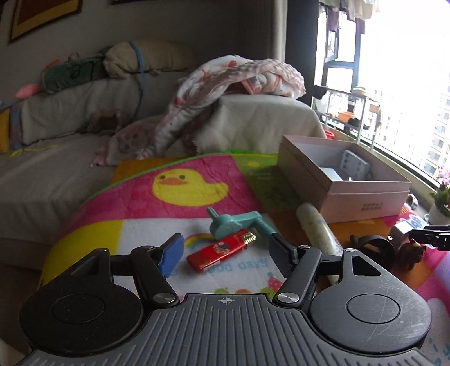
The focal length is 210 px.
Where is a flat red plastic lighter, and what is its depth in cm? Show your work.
Location: (221, 250)
Edge pixels: (217, 241), (226, 258)
Apparent size = √((226 − 217)² + (258 − 241)²) = 19 px
Real size ≈ 2.0 cm
Depth = focal length × real size ÷ apparent size = 210 × 2.0 ÷ 19 = 22.1 cm
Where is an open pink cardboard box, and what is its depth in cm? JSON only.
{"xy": [365, 194], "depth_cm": 25.0}
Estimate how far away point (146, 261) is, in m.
0.080
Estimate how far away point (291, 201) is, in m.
0.317
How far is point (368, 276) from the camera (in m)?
0.064
